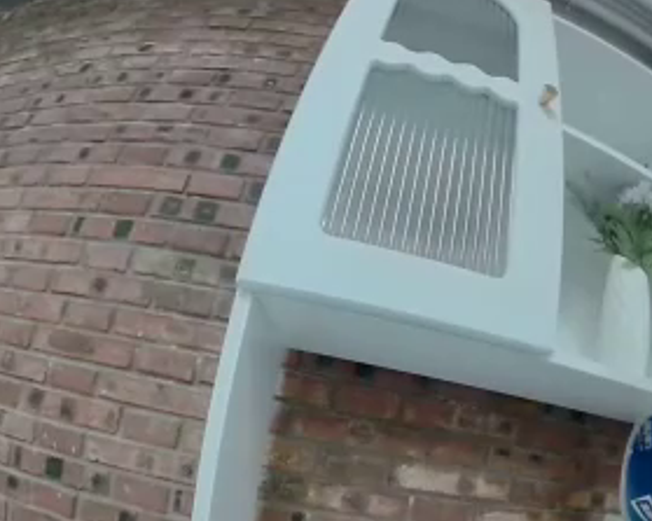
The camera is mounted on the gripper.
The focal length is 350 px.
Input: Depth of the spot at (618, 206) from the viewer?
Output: Measured from the camera, the spot at (618, 206) is 43.3 cm away.
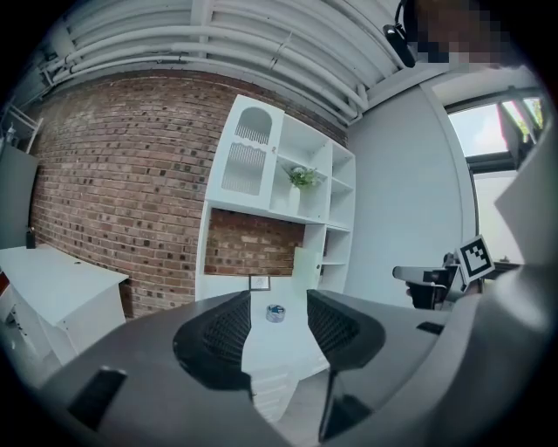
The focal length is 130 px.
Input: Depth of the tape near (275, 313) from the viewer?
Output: Measured from the camera, the tape near (275, 313) is 52.8 cm away.
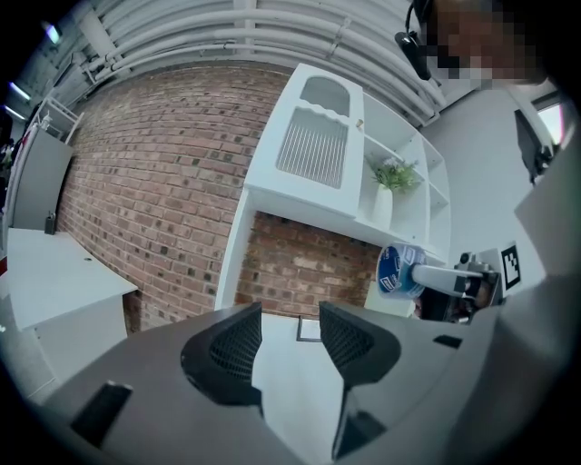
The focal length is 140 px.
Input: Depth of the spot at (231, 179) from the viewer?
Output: Measured from the camera, the spot at (231, 179) is 61.2 cm away.
